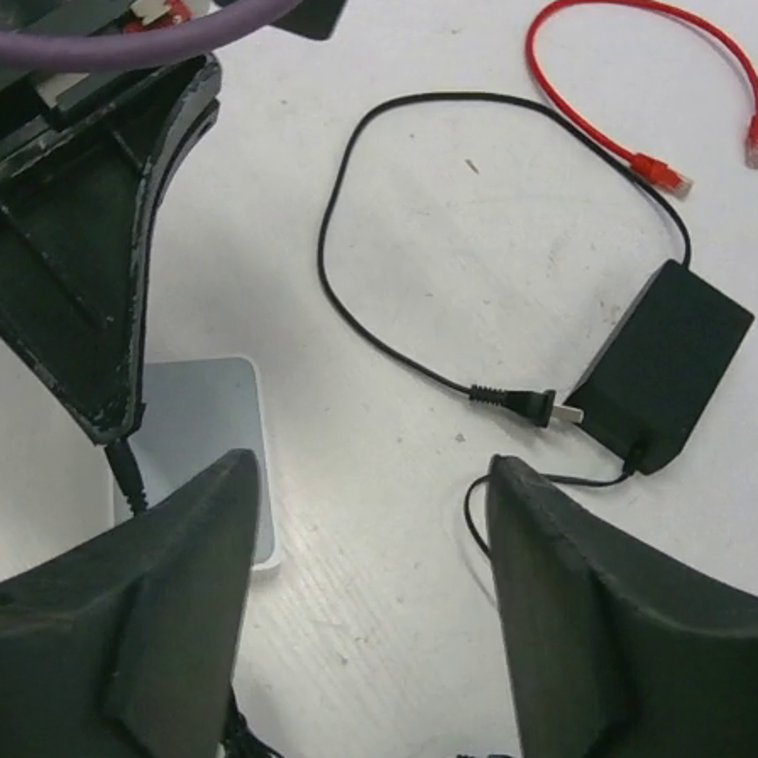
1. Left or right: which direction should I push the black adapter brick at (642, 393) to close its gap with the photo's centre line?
left
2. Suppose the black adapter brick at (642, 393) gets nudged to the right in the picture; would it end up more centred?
no
